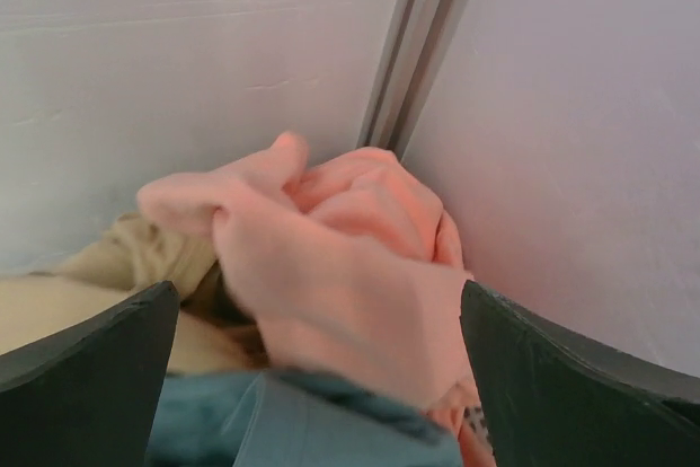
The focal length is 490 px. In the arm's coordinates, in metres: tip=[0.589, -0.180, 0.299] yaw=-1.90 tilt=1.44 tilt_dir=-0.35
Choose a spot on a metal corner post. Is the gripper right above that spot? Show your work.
Metal corner post: pixel (422, 43)
Going straight down, the gripper lands at: (292, 382)
Error right in the image ~ 0.071 m
Error up in the image ~ 0.203 m
Image right, in the arm's axes = (cos(yaw), sin(yaw)) = (cos(-1.90), sin(-1.90)) = (-0.323, -0.946)
Image up, in the arm's axes = (-sin(yaw), cos(yaw)) = (0.946, -0.323)
Move = error right * image right + error up * image up = 0.071 * (-0.323, -0.946) + 0.203 * (0.946, -0.323) = (0.169, -0.133) m
New position = tip + move = (0.589, -0.180) + (0.169, -0.133) = (0.758, -0.313) m
Length of the move = sqrt(0.169**2 + (-0.133)**2) = 0.215 m
Lined up (within 0.02 m)? 0.215 >= 0.02, so no
